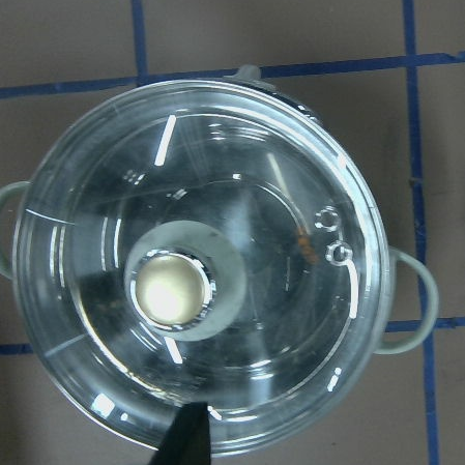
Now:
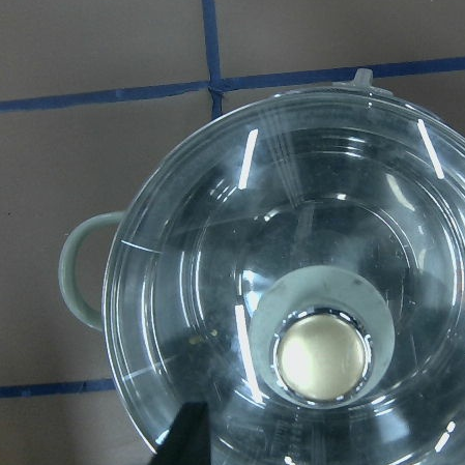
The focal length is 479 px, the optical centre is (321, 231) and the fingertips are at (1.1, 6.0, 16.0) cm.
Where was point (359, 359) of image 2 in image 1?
[201, 293]
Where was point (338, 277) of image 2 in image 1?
[198, 229]
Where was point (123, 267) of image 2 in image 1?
[34, 227]
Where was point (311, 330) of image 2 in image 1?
[163, 267]
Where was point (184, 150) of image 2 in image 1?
[81, 128]
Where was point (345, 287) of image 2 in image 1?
[203, 237]
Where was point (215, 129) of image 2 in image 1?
[108, 110]
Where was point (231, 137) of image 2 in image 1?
[124, 117]
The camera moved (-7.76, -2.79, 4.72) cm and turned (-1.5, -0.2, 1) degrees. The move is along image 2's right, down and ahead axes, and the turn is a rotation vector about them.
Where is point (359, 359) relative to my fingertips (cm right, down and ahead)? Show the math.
Match in image 1: (201, 293)
Lens distortion: small
Corrected for the turn = (201, 293) rotated by (1.5, 0.2, -1) degrees = (204, 282)
Parallax in x = 204 - 359 = -155 px
Pixels from centre = 204 - 321 = -117 px
Depth = (focal length * move right - pixels from centre * move ahead) / parallax = (479 * (-7.76) - (-117) * 4.72) / (-155) = (-3717.04 - (-552.24)) / (-155) = -3164.8 / (-155) = 20.4 cm
Right of the camera = (x - centre x) * depth / focal length = (359 - 321) * 20.4 / 479 = 1.6 cm
Down from the camera = (y - centre y) * depth / focal length = (359 - 231) * 20.4 / 479 = 5.5 cm
From the fingertips = (right, down, depth) - fingertips = (1.6, 5.5, 20.4) - (1.1, 6.0, 16.0) = (0.5, -0.5, 4.4) cm
Between the fingers? no
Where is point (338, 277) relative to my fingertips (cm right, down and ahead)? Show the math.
Match in image 1: (198, 229)
Lens distortion: small
Corrected for the turn = (198, 229) rotated by (1.5, 0.2, -1) degrees = (200, 219)
Parallax in x = 200 - 338 = -138 px
Pixels from centre = 200 - 321 = -121 px
Depth = (focal length * move right - pixels from centre * move ahead) / parallax = (479 * (-7.76) - (-121) * 4.72) / (-138) = (-3717.04 - (-571.12)) / (-138) = -3145.92 / (-138) = 22.8 cm
Right of the camera = (x - centre x) * depth / focal length = (338 - 321) * 22.8 / 479 = 0.8 cm
Down from the camera = (y - centre y) * depth / focal length = (277 - 231) * 22.8 / 479 = 2.2 cm
From the fingertips = (right, down, depth) - fingertips = (0.8, 2.2, 22.8) - (1.1, 6.0, 16.0) = (-0.3, -3.8, 6.8) cm
Between the fingers? no
